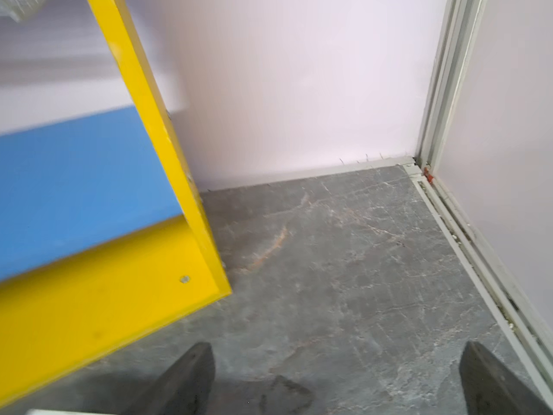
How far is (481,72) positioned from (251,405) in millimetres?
457

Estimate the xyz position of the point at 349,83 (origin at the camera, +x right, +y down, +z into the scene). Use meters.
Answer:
(0.113, -0.179, 0.428)

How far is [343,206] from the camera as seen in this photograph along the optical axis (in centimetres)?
43.1

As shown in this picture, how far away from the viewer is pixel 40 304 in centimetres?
38.2

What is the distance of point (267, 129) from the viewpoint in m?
0.470

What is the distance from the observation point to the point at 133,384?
12.40 inches

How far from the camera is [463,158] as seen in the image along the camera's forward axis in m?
0.397

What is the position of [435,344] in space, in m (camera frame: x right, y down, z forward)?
(0.165, 0.133, 0.280)

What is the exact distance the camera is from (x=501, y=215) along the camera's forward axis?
331 mm

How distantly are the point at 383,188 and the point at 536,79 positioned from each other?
23.6cm

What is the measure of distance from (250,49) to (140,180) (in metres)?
0.221

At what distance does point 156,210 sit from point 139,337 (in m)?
0.157

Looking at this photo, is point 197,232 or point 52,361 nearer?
point 197,232

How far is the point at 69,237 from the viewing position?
0.827 feet

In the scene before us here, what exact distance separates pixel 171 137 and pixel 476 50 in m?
0.397

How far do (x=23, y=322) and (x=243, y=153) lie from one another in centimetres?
31.1

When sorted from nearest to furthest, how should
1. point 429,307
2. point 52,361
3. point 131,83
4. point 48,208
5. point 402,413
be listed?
1. point 131,83
2. point 402,413
3. point 48,208
4. point 429,307
5. point 52,361

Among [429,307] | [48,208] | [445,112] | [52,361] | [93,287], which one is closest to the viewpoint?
[48,208]

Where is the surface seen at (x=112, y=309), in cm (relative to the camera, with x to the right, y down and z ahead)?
(-17.0, 10.2, 36.1)

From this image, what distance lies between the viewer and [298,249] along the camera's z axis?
39.0 cm

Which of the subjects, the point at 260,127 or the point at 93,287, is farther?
the point at 260,127

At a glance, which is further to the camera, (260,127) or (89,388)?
(260,127)

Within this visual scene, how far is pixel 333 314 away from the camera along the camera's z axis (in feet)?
1.059
